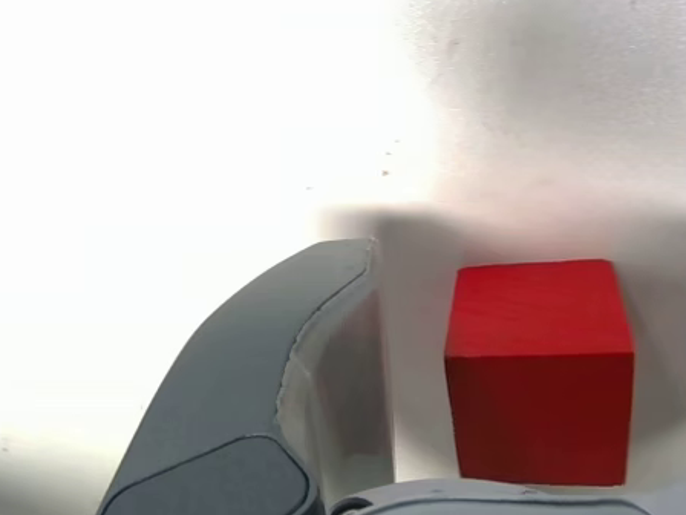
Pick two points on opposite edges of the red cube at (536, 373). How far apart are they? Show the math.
Physical size ≈ 3.9 cm
Opposite edges: (446, 373), (633, 373)
Size in the image = 633 − 446 = 187 px
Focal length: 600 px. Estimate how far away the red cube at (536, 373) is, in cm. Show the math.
Depth = focal length × physical size / size in the image = 600 × 3.9 / 187 = 12.5 cm
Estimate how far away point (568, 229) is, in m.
0.152
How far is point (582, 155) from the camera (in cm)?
14.2
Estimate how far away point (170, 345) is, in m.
0.200
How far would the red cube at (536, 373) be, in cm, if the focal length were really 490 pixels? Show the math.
Depth = focal length × physical size / size in the image = 490 × 3.9 / 187 = 10.2 cm
